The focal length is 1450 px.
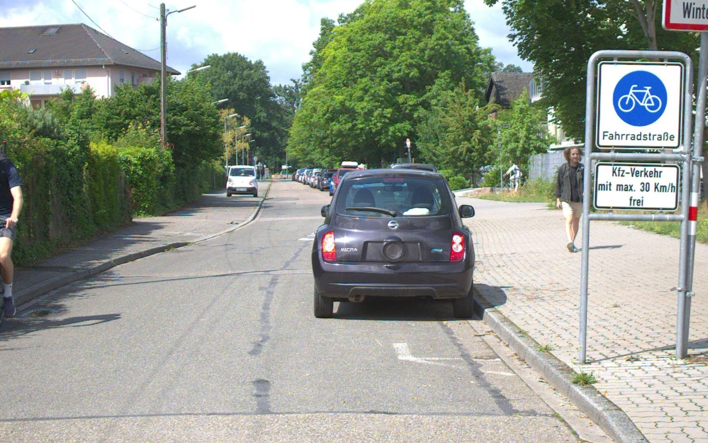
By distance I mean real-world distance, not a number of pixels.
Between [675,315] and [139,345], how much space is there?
4819mm

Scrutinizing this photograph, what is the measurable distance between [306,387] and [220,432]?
160cm

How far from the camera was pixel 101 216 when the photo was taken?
3302cm

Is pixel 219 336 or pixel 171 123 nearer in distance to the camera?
pixel 219 336

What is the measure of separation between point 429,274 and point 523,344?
7.73 ft

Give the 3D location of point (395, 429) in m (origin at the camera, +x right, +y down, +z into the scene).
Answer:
(0.23, 1.16, 8.18)

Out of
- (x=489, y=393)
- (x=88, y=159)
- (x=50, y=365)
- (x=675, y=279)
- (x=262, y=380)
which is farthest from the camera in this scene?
(x=88, y=159)

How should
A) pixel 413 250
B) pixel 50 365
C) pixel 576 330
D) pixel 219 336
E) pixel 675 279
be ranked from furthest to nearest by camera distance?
pixel 675 279 > pixel 413 250 > pixel 219 336 > pixel 576 330 > pixel 50 365

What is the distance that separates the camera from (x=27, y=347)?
12.7 meters

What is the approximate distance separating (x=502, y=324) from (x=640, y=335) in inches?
92.5

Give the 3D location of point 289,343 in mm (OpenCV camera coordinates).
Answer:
(-556, 1038, 12503)

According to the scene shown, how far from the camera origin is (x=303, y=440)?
25.9ft

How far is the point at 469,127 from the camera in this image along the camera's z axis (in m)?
79.9

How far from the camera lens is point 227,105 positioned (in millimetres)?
60690

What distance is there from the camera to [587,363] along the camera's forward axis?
402 inches

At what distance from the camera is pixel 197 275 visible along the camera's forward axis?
71.1ft

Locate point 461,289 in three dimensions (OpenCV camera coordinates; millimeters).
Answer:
(1062, 665, 14381)

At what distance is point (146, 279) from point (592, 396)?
41.6 ft

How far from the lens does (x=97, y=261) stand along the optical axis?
23801 mm

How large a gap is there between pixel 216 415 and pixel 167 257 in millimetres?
18127

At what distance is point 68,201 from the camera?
27812 mm

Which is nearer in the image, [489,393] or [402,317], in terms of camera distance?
[489,393]
